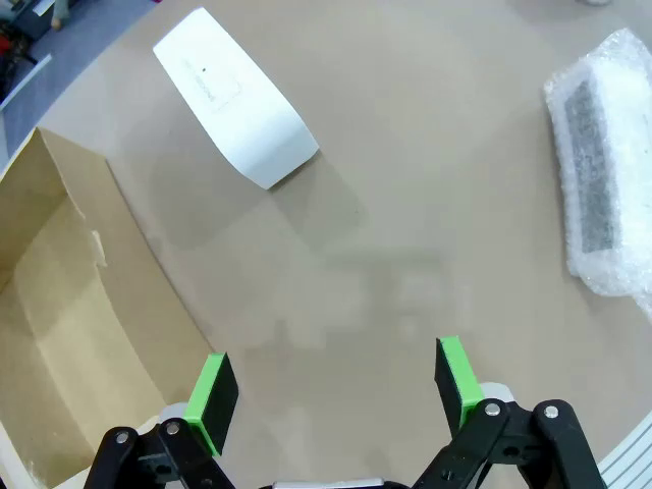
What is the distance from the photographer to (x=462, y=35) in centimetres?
25.4

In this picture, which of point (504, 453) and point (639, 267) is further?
point (639, 267)

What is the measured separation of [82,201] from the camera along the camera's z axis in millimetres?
214

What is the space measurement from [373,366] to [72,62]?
7.407ft

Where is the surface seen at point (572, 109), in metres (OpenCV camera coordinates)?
(0.160, -0.093, 0.194)

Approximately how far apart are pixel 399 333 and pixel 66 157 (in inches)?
10.85

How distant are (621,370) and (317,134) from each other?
298 mm

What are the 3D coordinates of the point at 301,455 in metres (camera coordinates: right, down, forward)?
(-0.020, 0.150, 0.242)

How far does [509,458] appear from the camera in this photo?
0.086 metres

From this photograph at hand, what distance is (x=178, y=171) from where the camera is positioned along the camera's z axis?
0.916 feet

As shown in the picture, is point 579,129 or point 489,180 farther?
point 489,180

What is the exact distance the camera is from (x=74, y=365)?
27.7 centimetres

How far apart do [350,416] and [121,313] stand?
0.165 metres

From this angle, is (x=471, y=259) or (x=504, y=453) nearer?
(x=504, y=453)

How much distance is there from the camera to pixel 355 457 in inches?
9.31

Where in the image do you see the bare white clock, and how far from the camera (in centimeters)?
[234,98], 19.8 centimeters

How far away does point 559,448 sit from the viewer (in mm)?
71

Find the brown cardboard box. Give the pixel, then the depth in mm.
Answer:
[62,307], 285 mm

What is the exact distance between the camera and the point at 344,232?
9.98 inches
